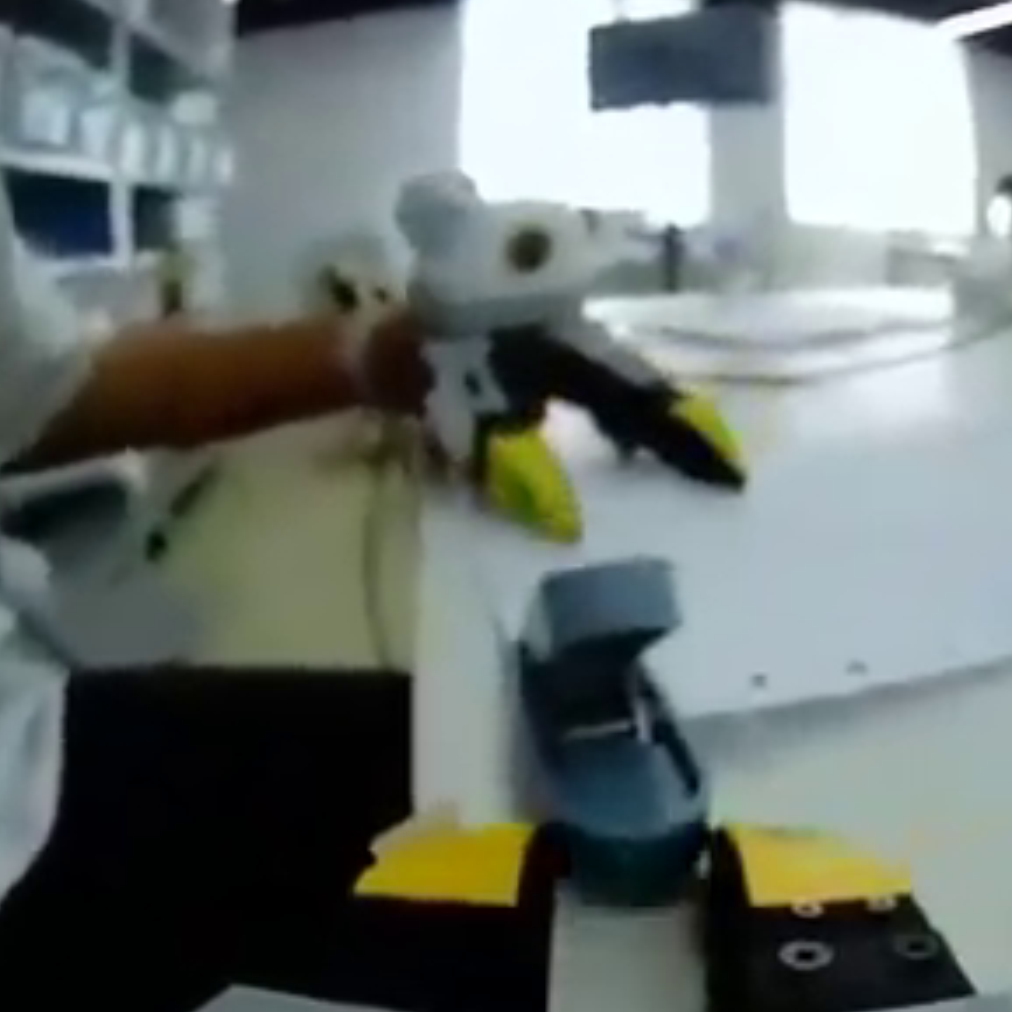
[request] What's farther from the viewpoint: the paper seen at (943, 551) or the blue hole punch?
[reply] paper
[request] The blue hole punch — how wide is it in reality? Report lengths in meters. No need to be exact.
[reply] 0.03
